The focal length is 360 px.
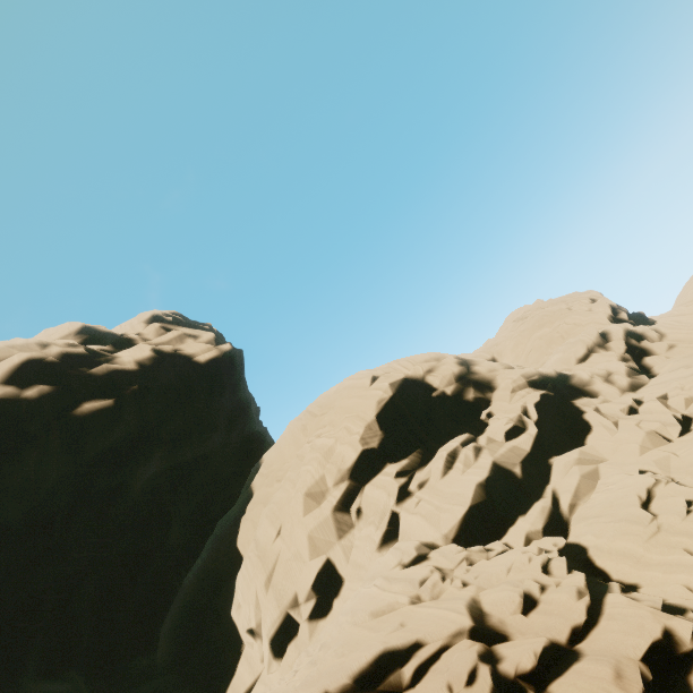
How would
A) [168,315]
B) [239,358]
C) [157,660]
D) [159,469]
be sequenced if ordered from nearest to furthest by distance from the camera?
[157,660] → [159,469] → [239,358] → [168,315]

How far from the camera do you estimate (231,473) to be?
28.2 m

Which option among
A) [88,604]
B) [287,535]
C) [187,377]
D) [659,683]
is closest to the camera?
[659,683]

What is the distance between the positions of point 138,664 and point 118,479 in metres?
9.71

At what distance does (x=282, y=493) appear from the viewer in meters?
16.1

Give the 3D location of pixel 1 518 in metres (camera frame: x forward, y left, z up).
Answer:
(17.96, 17.22, -8.62)

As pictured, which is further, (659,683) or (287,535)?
(287,535)

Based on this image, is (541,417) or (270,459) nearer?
(541,417)

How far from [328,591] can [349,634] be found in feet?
16.8

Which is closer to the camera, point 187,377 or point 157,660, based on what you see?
point 157,660

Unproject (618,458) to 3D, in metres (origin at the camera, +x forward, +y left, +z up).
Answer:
(15.98, -12.06, -4.98)

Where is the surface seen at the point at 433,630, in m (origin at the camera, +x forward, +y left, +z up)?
(7.50, -1.81, -5.96)

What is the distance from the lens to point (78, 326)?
32180 millimetres

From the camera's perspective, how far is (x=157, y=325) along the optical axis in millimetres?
36468

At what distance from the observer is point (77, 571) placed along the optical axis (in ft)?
58.9

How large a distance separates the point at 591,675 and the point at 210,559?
58.6ft

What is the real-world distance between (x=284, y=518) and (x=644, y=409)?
63.4 feet

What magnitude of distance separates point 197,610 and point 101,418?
1273 cm

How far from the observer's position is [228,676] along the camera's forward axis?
45.7 ft

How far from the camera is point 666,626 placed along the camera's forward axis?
6683mm

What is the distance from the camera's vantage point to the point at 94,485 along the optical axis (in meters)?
20.8

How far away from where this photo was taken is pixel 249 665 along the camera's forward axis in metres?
13.7

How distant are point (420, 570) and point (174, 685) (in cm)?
1199
